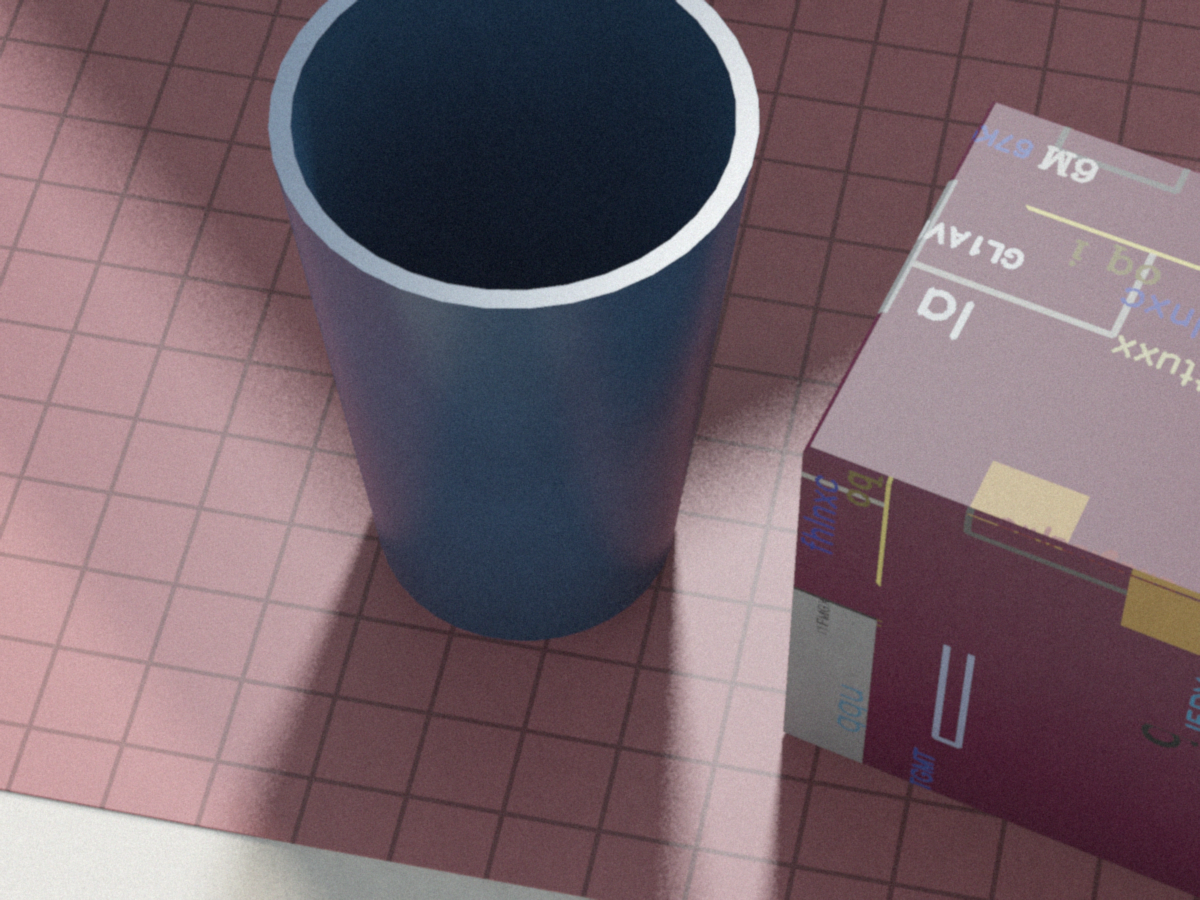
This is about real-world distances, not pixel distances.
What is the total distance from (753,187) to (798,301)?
2.5 centimetres

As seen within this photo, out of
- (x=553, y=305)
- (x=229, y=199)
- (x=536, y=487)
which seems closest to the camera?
(x=553, y=305)

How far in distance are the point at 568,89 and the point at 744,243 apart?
8.2cm

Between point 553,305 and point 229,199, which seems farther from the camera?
point 229,199

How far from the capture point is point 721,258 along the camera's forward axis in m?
0.527

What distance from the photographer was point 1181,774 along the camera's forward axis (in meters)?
0.541

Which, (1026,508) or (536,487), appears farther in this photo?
(536,487)

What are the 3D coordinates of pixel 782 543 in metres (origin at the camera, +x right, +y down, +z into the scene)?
(0.029, 0.015, 0.602)

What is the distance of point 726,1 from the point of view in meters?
0.669

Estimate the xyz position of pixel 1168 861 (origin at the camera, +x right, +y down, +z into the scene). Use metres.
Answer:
(0.084, 0.061, 0.560)

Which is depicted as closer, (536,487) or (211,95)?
(536,487)

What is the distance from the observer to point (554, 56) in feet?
1.830

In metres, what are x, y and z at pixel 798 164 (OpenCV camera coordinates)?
(0.034, -0.049, 0.647)

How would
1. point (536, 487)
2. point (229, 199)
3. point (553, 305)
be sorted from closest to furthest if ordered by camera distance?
point (553, 305)
point (536, 487)
point (229, 199)

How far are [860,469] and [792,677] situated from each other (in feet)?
0.192

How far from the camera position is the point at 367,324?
52.3cm

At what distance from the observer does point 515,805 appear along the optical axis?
575mm

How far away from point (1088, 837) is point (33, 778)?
15.9 centimetres

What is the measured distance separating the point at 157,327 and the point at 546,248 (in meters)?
0.076

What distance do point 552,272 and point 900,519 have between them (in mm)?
92

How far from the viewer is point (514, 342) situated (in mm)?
513

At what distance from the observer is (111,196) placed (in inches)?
25.33

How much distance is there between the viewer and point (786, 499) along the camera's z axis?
0.607m
